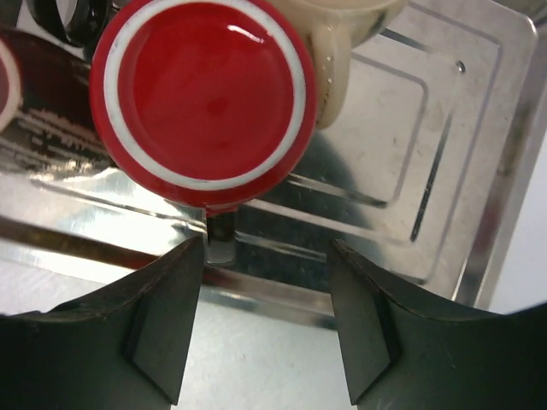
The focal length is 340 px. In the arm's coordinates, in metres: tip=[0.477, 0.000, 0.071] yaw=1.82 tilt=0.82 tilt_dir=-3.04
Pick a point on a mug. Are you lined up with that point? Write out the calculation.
Mug: at (202, 90)
Spot straight below the gripper: (251, 227)
Gap right in the image: about -0.026 m
Gap up in the image: about 0.061 m
Image right, in the arm's axes = (cos(yaw), sin(yaw)) = (cos(1.82), sin(1.82)) = (-0.247, 0.969)
Image up, in the arm's axes = (-sin(yaw), cos(yaw)) = (-0.969, -0.247)
Move = gap right * image right + gap up * image up = -0.026 * (-0.247, 0.969) + 0.061 * (-0.969, -0.247) = (-0.053, -0.040) m
Target = tip + move = (0.477, 0.000) + (-0.053, -0.040) = (0.424, -0.040) m
Distance to move = sqrt((-0.053)^2 + (-0.040)^2) = 0.066 m
Lined up (within 0.02 m)? 0.066 >= 0.02, so no
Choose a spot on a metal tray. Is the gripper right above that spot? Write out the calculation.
Metal tray: at (416, 178)
Spot straight below the gripper: (251, 227)
Gap right in the image: about 0.112 m
Gap up in the image: about 0.031 m
Image right, in the arm's axes = (cos(yaw), sin(yaw)) = (cos(1.82), sin(1.82)) = (-0.247, 0.969)
Image up, in the arm's axes = (-sin(yaw), cos(yaw)) = (-0.969, -0.247)
Move = gap right * image right + gap up * image up = 0.112 * (-0.247, 0.969) + 0.031 * (-0.969, -0.247) = (-0.058, 0.101) m
Target = tip + move = (0.477, 0.000) + (-0.058, 0.101) = (0.419, 0.101) m
Distance to move = sqrt((-0.058)^2 + 0.101^2) = 0.116 m
Lined up (within 0.02 m)? 0.116 >= 0.02, so no
